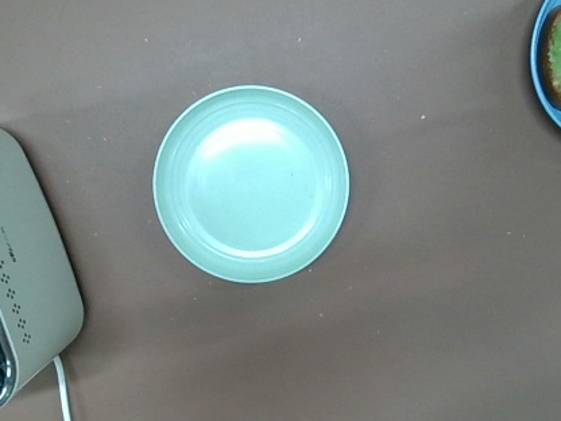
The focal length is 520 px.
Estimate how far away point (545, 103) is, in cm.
51.3
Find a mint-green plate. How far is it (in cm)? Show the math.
Pixel: (251, 170)
Endpoints: (251, 85), (251, 282)
Apparent size = 282 - 85 = 197 px
Real size: about 20.0 cm
Depth = focal length * real size / apparent size = 520 * 20.0 / 197 = 52.8 cm
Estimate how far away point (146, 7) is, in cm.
52.5
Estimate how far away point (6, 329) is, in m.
0.408
